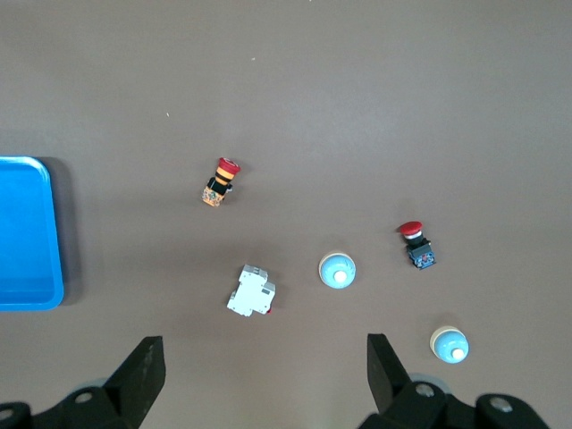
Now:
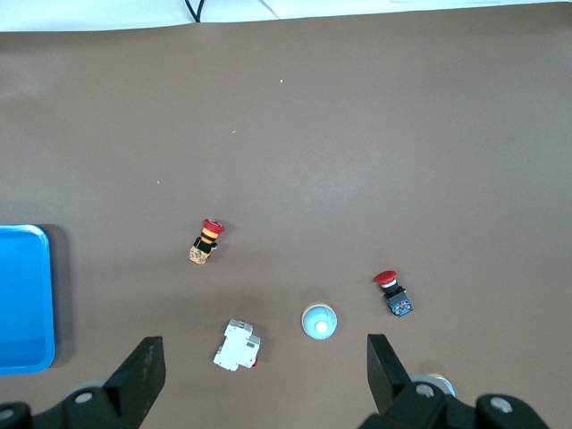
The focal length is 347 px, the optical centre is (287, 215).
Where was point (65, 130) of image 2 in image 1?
[60, 48]
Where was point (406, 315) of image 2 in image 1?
[428, 268]
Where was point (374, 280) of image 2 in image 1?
[397, 230]
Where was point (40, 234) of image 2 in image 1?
[40, 168]
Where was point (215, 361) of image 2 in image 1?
[229, 306]
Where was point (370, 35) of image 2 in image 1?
out of view
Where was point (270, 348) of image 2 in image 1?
[285, 295]
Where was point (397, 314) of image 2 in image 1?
[419, 266]
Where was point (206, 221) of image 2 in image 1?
[220, 160]
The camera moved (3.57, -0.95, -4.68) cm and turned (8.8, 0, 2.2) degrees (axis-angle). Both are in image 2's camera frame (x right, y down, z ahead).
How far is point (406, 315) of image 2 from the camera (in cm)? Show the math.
Same point in image 1: (428, 268)
Lens distortion: small
With the camera's turn undone = (428, 268) rotated by (-8.8, 0, -2.2) degrees = (436, 319)
Parallax in x = 436 - 406 = 30 px
Pixels from centre = 436 - 287 = 149 px
Depth = (focal length * move right - pixels from centre * move ahead) / parallax = (347 * 3.57 - 149 * (-4.68)) / 30 = (1238.79 - (-697.32)) / 30 = 1936.11 / 30 = 64.5 cm
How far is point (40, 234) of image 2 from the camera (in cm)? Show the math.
Same point in image 1: (40, 168)
Lens distortion: small
With the camera's turn undone = (40, 168) rotated by (-8.8, 0, -2.2) degrees = (41, 231)
Parallax in y = 231 - 234 = -3 px, too small to triangulate
Depth by eye ~ 60.1 cm
